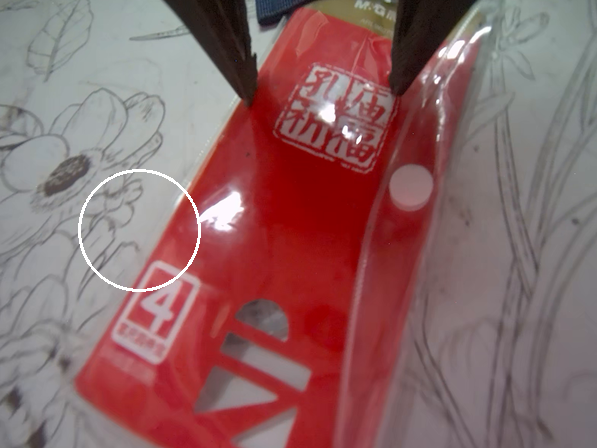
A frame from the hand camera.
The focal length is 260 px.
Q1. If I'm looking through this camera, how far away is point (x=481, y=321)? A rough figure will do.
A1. About 7 cm.

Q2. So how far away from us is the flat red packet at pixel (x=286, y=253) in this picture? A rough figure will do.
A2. About 8 cm.

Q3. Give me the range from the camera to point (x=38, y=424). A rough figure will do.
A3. About 9 cm.

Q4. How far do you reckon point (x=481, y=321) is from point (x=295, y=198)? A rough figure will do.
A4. About 6 cm.

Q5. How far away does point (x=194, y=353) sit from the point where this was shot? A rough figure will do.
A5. About 8 cm.

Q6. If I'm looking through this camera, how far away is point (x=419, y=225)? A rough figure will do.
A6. About 8 cm.

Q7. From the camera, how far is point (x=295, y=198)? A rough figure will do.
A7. About 9 cm.

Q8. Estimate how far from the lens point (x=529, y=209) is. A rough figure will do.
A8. About 7 cm.

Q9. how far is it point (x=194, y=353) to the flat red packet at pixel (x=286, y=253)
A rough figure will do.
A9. About 4 cm.

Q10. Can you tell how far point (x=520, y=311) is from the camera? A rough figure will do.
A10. About 6 cm.

